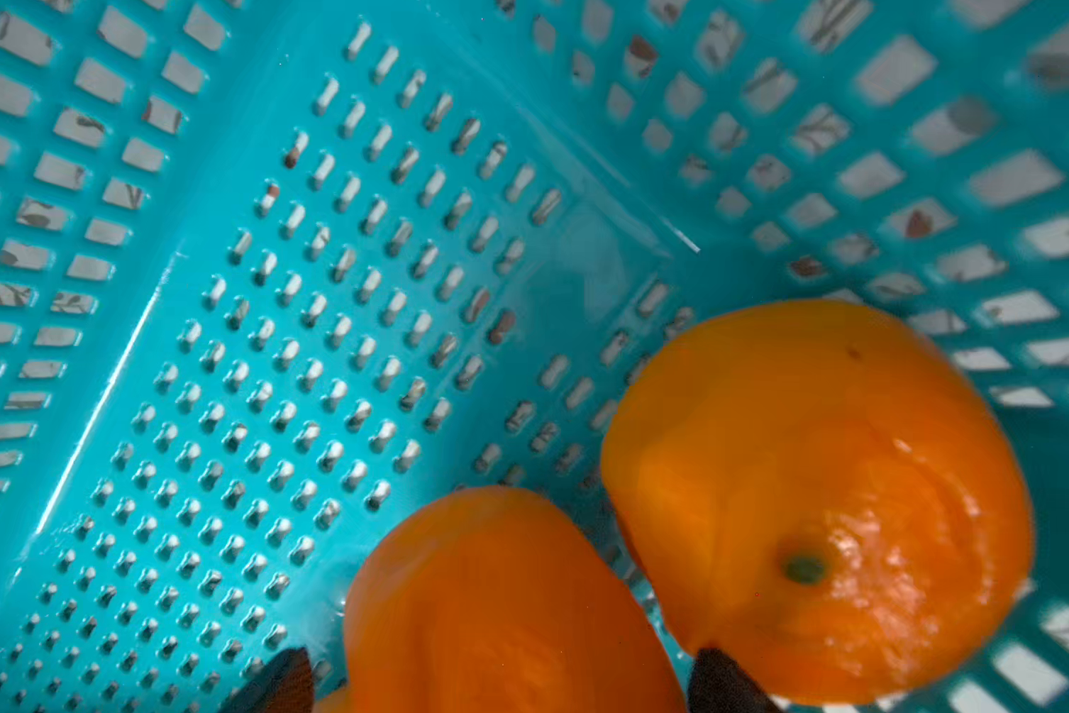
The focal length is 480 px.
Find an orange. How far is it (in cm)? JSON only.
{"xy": [515, 687], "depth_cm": 8.2}
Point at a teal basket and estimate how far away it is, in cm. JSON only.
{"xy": [279, 259], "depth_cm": 13.4}
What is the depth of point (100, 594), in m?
0.16
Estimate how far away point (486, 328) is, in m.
0.13
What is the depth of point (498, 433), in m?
0.14
